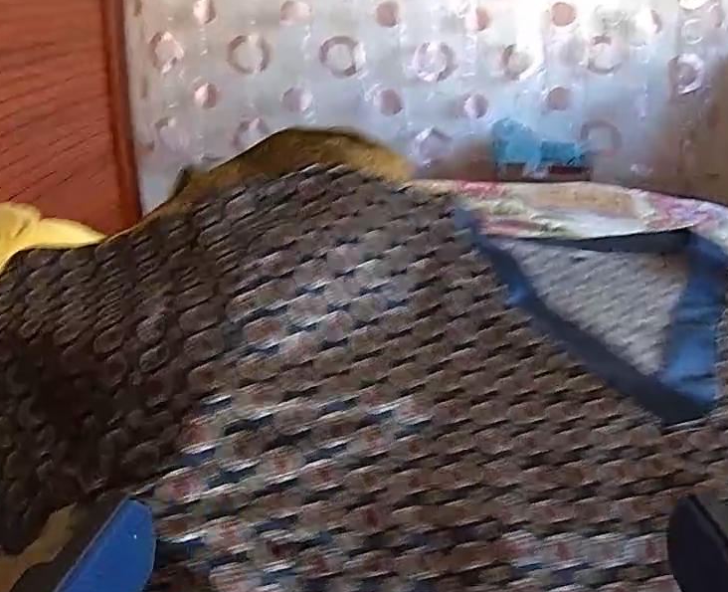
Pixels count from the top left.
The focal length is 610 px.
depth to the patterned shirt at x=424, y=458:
26.8 cm.
